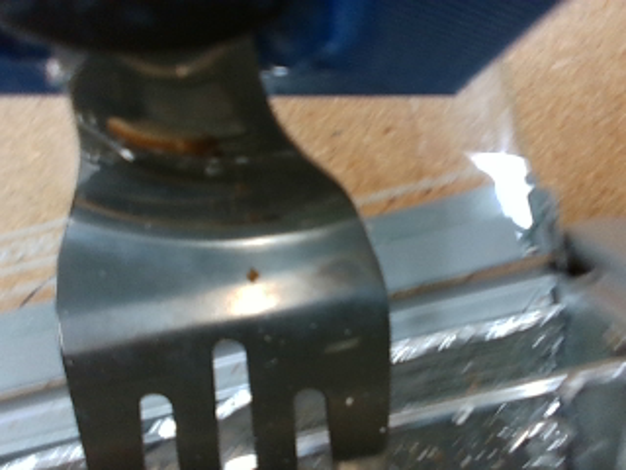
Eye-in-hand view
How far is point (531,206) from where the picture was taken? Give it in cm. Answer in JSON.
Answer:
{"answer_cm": 17.1}
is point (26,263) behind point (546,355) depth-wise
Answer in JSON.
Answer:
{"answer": true}
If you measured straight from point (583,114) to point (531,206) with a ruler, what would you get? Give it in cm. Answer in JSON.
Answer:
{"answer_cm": 8.8}
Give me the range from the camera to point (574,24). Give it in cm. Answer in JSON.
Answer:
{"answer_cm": 23.2}
